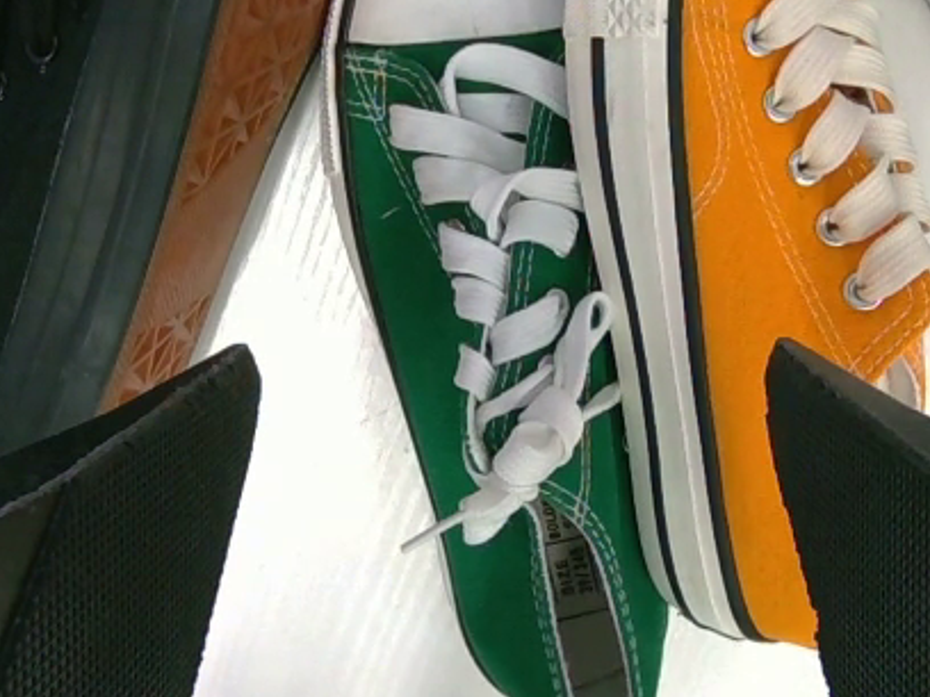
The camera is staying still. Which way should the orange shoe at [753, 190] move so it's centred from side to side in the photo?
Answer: left
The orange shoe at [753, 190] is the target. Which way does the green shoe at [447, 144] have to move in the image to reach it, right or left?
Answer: right
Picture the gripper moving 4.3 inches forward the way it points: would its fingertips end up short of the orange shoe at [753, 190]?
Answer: no
